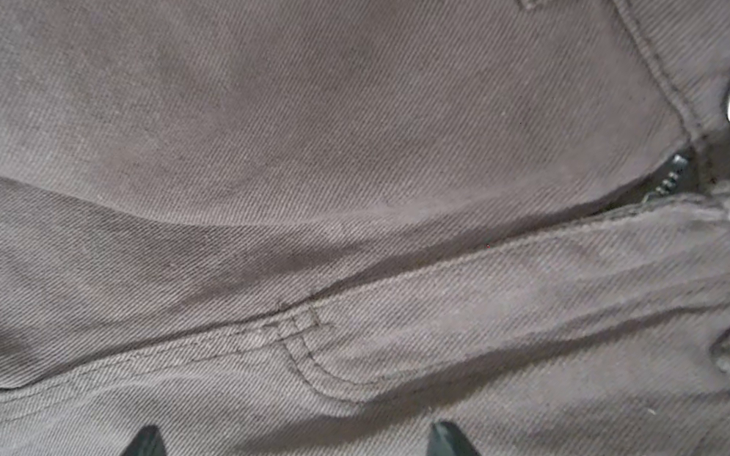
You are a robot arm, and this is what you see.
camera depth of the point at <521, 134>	141 mm
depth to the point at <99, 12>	126 mm
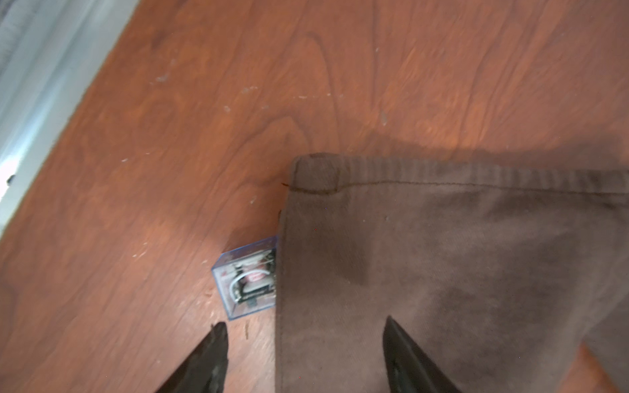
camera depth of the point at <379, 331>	141 mm
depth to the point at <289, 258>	129 mm
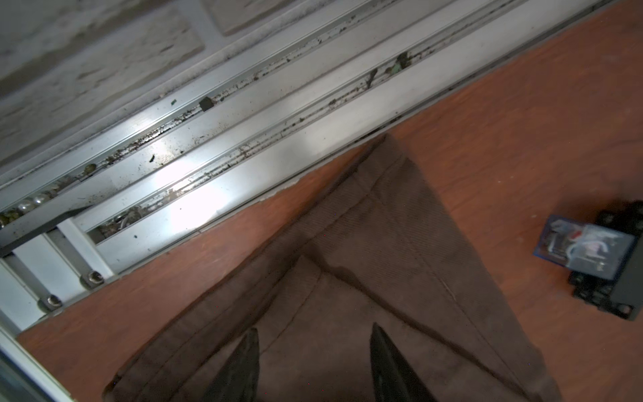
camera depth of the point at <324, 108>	141 mm
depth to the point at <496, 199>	140 mm
